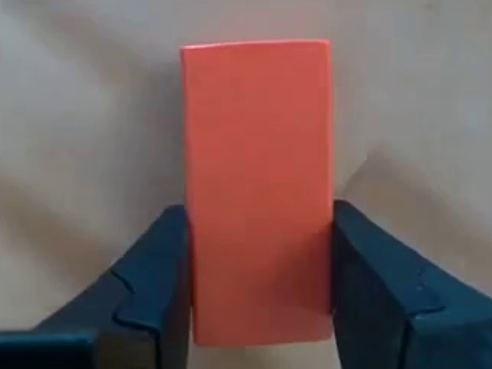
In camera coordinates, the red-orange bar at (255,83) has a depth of 90 mm.
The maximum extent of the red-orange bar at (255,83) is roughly 58 mm.
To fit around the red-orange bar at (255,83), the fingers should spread 27 mm.
